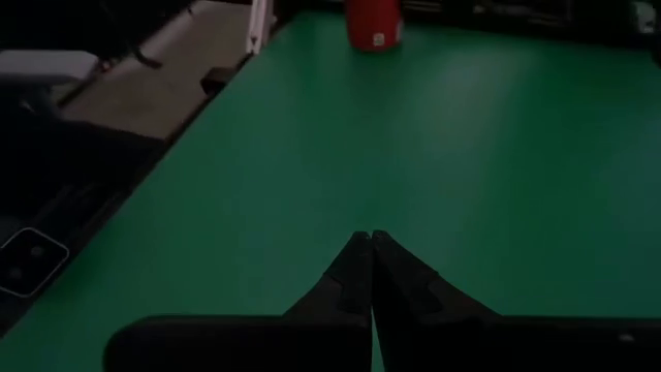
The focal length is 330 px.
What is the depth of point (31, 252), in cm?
25.0
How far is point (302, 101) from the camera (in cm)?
35.4
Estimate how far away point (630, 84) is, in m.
0.314
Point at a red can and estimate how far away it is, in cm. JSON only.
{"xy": [375, 19], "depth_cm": 35.7}
